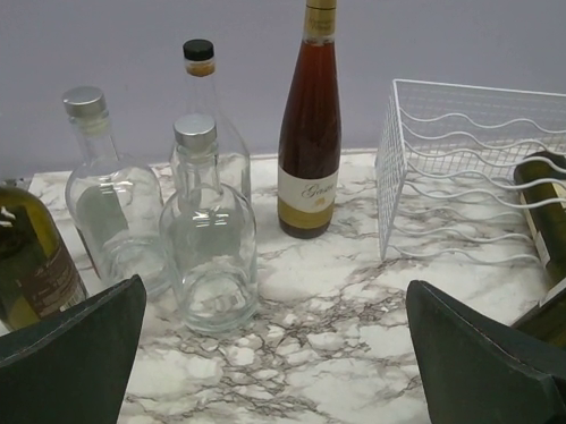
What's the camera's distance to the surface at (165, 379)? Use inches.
17.7
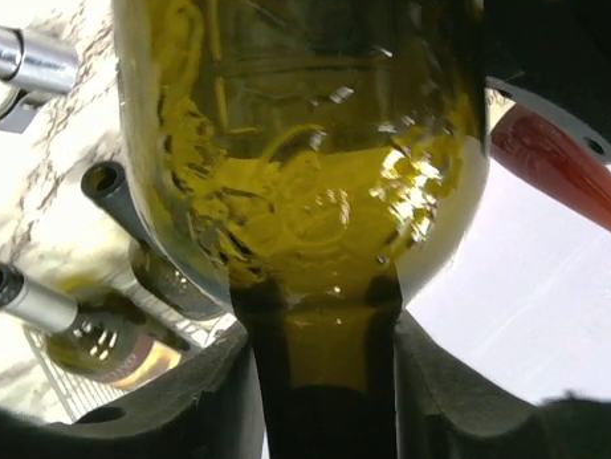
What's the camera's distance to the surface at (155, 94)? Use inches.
3.9
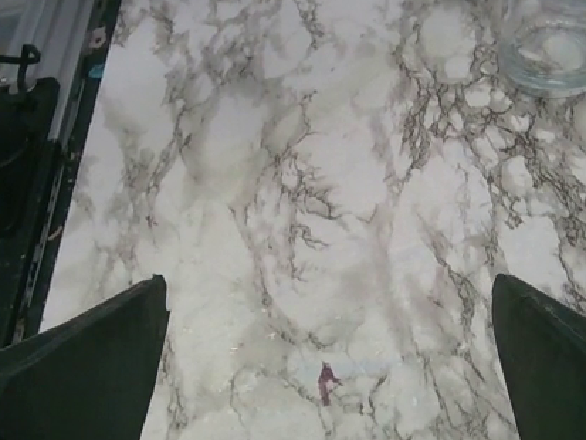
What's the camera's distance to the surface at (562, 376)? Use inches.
3.7
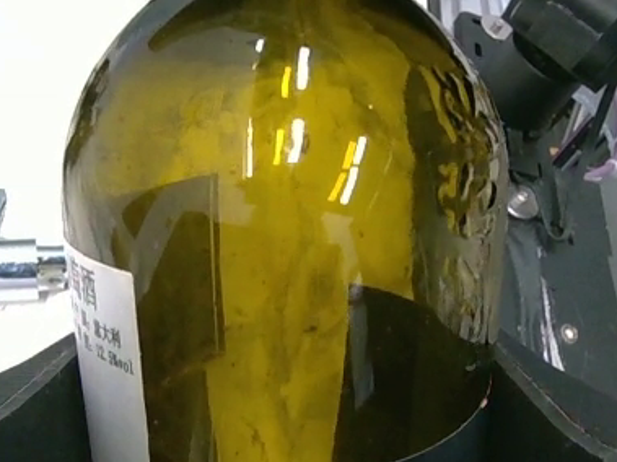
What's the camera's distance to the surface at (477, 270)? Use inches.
3.8
